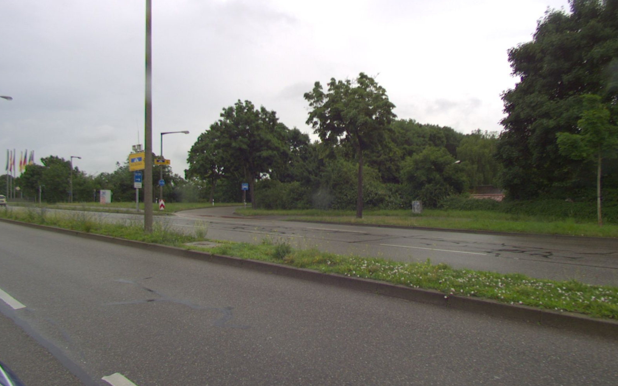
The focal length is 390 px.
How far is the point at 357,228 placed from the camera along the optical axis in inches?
747

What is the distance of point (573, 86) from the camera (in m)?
20.4

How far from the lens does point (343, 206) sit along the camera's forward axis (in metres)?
31.9

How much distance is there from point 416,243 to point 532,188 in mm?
14280

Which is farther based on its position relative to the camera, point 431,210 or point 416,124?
point 416,124

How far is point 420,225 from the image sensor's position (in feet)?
61.2

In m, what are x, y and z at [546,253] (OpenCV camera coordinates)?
(5.89, 1.45, 9.60)

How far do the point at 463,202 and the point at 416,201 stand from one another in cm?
301

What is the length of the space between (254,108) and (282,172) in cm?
1437

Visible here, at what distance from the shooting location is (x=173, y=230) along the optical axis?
10305 mm

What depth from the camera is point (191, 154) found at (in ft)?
221

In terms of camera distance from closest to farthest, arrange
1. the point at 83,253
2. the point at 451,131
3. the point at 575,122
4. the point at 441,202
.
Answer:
the point at 83,253 < the point at 575,122 < the point at 441,202 < the point at 451,131

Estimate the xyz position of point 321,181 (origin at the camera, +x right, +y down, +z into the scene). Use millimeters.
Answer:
(1121, -958, 33649)

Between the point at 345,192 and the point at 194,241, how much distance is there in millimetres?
23574

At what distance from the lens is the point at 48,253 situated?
9.90 meters

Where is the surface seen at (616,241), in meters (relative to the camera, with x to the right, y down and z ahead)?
(10.50, 1.62, 13.16)

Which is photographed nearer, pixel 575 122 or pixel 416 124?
pixel 575 122

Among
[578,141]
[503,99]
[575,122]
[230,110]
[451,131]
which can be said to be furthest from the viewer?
[451,131]

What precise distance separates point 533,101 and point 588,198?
5.75m

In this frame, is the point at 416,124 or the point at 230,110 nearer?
the point at 230,110

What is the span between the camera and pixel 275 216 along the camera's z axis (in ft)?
114

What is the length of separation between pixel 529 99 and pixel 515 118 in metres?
1.32

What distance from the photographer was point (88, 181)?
259 feet
